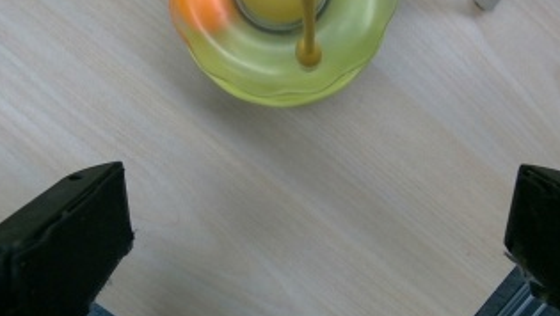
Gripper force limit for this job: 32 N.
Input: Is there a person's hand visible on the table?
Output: No, there is no hand in view.
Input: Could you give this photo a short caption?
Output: Robot gripper above a pale wooden surface
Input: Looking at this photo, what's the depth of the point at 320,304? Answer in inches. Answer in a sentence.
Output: The point at 320,304 lies at roughly 8.5 inches from the camera.
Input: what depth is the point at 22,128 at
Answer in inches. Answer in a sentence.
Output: Relative to the camera, the point at 22,128 sits at a depth of 7.5 inches.
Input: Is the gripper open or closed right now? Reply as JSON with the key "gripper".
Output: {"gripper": "open"}
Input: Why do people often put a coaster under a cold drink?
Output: A coaster keeps moisture from the glass from leaving marks on the table.
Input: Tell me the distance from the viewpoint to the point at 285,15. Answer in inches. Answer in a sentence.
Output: Along the camera's viewing axis, the point at 285,15 is 5.3 inches out.
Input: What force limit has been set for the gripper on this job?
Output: 32 N
